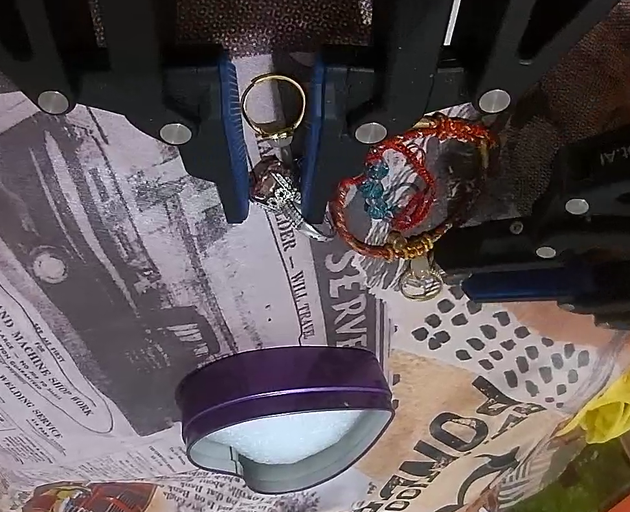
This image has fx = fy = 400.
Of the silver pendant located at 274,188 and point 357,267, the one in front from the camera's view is the silver pendant located at 274,188.
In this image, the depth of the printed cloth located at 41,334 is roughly 13.5 cm.
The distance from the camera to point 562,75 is 10.7 cm.
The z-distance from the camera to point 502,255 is 13.2 cm.
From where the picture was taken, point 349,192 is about 13.6 cm away.
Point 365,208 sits 14.1 cm from the camera.
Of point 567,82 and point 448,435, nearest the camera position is point 567,82.
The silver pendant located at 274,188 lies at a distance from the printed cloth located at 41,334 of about 11.3 cm.
